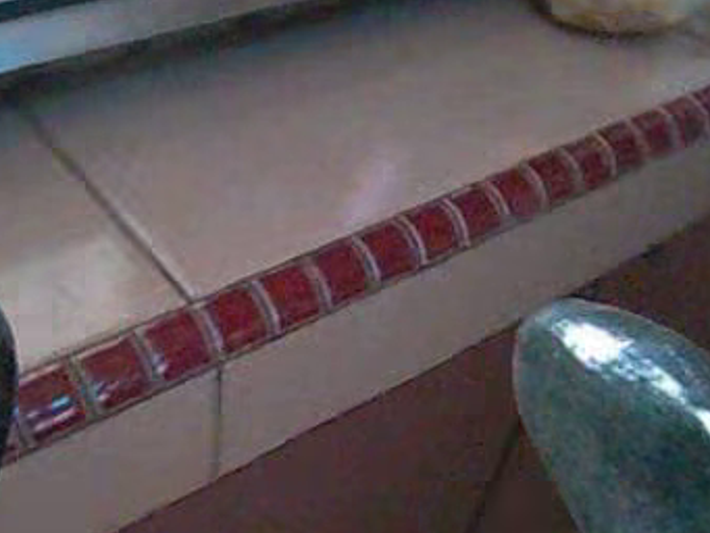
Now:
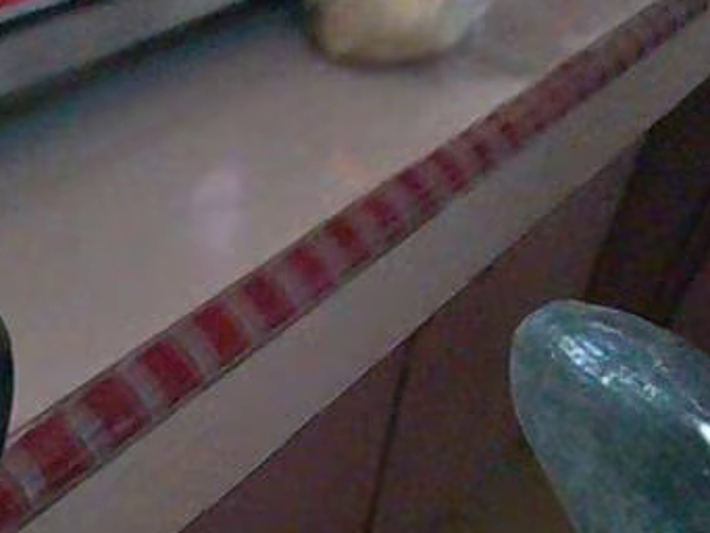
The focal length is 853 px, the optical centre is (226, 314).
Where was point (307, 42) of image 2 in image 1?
[537, 2]
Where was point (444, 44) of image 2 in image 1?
[668, 20]
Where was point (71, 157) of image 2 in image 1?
[315, 74]
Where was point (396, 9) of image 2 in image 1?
out of view
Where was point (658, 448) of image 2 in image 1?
on the gripper
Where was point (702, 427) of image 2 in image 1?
on the gripper
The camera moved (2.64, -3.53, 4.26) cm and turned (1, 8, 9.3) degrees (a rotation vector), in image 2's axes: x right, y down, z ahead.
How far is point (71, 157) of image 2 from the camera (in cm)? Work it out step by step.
In image 1: (315, 74)
Lens distortion: small
Corrected for the turn = (315, 74) rotated by (-1, -8, -9.3) degrees = (157, 89)
Parallax in x = 157 − 71 = 86 px
Pixels from centre = 157 − 226 = -69 px
Depth = (focal length × move right − pixels from centre × move ahead) ÷ parallax = (853 × 2.64 − (-69) × 4.26) ÷ 86 = (2251.92 − (-293.94)) ÷ 86 = 2545.86 ÷ 86 = 29.6 cm
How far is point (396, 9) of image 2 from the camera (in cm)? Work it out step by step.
In image 1: out of view, so can't triangulate
Estimated depth ≈ 33.3 cm
